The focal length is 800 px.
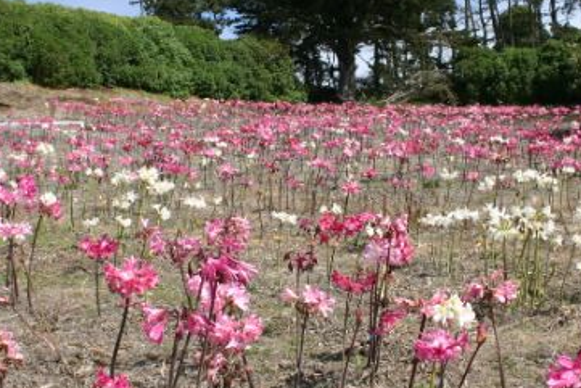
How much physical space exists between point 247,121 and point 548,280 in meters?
8.96

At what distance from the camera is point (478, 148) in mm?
7563

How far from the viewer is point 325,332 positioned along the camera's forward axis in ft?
14.5

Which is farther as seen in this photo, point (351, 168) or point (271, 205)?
point (351, 168)

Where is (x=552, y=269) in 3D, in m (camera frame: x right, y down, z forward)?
(1.68, 0.48, 5.13)

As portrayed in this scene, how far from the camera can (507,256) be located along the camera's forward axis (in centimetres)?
584

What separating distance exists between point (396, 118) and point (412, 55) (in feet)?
86.0

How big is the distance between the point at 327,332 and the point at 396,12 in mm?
33143

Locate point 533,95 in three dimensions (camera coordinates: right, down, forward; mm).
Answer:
(9549, -3861, 31140)

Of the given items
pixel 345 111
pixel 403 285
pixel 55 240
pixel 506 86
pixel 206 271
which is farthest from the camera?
pixel 506 86

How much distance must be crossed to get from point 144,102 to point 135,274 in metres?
21.9

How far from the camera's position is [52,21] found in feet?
82.3

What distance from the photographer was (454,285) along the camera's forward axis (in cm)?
502

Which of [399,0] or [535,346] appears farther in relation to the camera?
[399,0]

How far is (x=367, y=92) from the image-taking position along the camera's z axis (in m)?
38.6

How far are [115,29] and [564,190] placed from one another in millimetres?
20899

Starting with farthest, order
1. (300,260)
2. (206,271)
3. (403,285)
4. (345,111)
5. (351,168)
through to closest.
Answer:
(345,111)
(351,168)
(403,285)
(300,260)
(206,271)

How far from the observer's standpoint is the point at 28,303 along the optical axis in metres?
4.64

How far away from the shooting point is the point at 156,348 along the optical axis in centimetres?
411

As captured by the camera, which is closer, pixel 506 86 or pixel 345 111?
pixel 345 111

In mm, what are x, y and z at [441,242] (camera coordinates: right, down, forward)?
(1204, 382, 6354)

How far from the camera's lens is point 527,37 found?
5459 cm

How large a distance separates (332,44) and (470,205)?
29.8 meters
